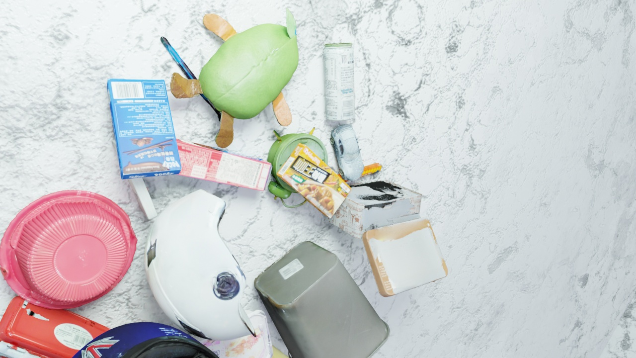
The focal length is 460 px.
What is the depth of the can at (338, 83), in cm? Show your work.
Opposite edges: (338, 43), (339, 122)
Real span across the view: about 15.6 cm
Span in pixels = sqrt((339 - 338)^2 + (122 - 43)^2) = 79 px
Depth = focal length * real span / span in pixels = 460 * 15.6 / 79 = 90.8 cm
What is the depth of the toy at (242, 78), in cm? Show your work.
Opposite edges: (220, 16), (220, 147)
Real span across the view: about 22.2 cm
Span in pixels = 147 - 16 = 131 px
Depth = focal length * real span / span in pixels = 460 * 22.2 / 131 = 78.0 cm
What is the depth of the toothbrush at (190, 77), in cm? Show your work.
Opposite edges: (160, 37), (221, 116)
Real span across the view: about 16.9 cm
Span in pixels = sqrt((221 - 160)^2 + (116 - 37)^2) = 100 px
Depth = focal length * real span / span in pixels = 460 * 16.9 / 100 = 77.7 cm
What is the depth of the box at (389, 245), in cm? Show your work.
Opposite edges: (364, 182), (403, 292)
Real span across the view: about 24.1 cm
Span in pixels = sqrt((403 - 364)^2 + (292 - 182)^2) = 117 px
Depth = focal length * real span / span in pixels = 460 * 24.1 / 117 = 94.8 cm
